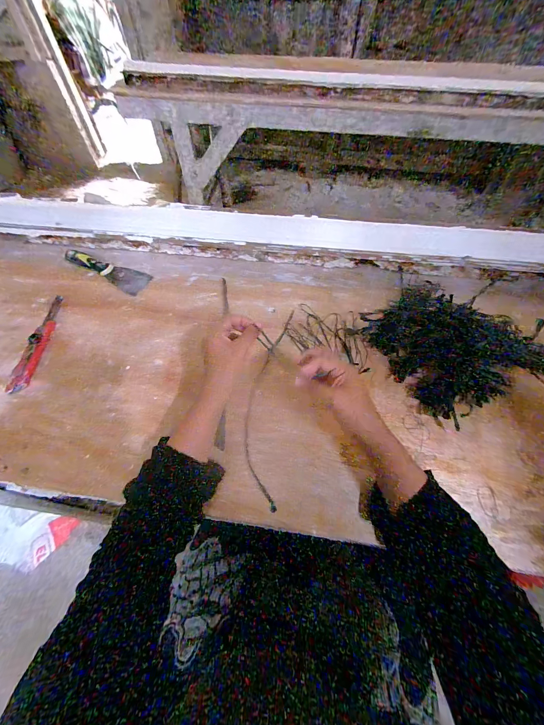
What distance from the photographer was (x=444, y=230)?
2.692 ft

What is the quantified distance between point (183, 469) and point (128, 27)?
2493 millimetres

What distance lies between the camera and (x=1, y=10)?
1548 mm

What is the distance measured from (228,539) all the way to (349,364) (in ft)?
1.11

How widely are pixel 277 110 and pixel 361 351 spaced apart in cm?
111.4

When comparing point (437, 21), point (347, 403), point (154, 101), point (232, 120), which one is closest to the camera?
point (347, 403)

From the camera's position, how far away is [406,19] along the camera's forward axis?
1.46m

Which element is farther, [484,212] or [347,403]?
[484,212]

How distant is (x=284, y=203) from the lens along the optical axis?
2115 millimetres

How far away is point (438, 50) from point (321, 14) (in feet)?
2.09

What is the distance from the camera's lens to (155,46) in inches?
62.26

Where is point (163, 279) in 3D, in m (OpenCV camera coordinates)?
(-0.213, -0.162, 0.571)

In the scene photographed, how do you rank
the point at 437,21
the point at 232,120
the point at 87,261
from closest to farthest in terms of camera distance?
the point at 87,261
the point at 232,120
the point at 437,21

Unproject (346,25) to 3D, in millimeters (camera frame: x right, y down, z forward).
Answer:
(391, -1782, 1521)

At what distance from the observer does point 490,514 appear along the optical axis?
1.235 ft

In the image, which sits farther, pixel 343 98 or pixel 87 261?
pixel 343 98

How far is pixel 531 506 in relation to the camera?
391 mm

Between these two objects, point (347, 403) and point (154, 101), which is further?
point (154, 101)

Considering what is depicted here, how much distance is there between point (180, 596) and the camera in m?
0.44

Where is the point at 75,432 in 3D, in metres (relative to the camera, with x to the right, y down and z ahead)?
(-0.274, 0.096, 0.412)

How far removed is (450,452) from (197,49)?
236.1 cm

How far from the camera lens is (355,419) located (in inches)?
17.24

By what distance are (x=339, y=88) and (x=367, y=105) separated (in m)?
0.12
